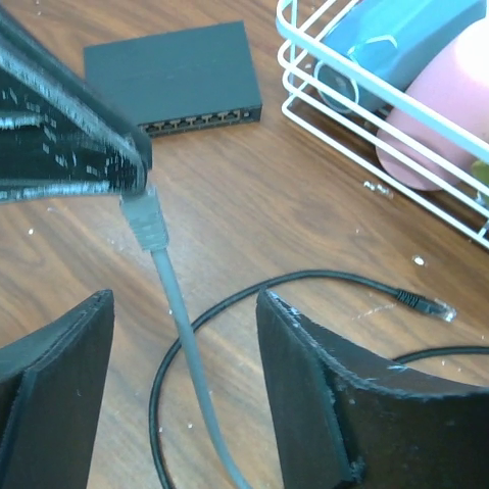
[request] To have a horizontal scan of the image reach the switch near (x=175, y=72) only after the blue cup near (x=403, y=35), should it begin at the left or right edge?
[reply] right
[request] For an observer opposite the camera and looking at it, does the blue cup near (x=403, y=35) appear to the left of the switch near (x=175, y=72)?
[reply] yes
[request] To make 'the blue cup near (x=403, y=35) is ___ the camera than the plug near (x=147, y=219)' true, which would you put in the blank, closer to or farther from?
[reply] farther from
